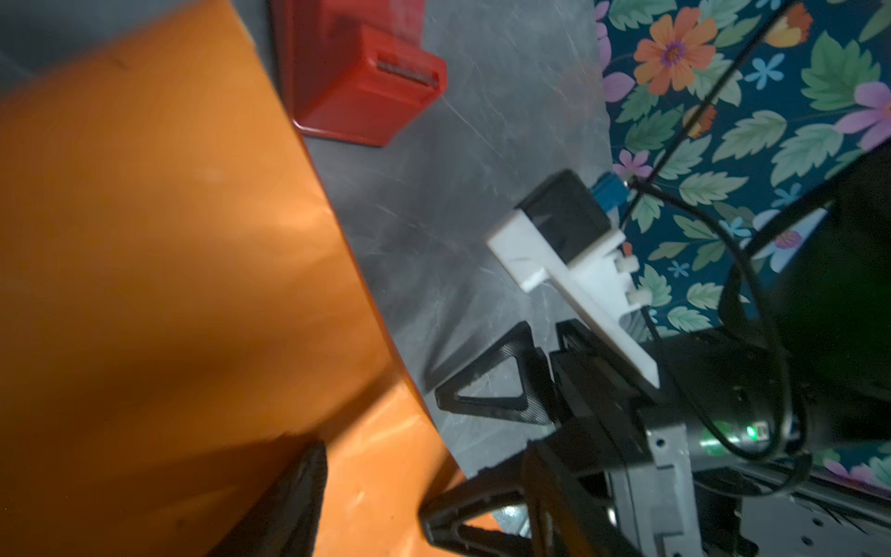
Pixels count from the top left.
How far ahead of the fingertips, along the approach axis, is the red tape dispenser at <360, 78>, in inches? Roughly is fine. Roughly 3 in.
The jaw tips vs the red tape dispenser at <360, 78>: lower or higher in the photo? Lower.
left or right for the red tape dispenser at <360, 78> Left.
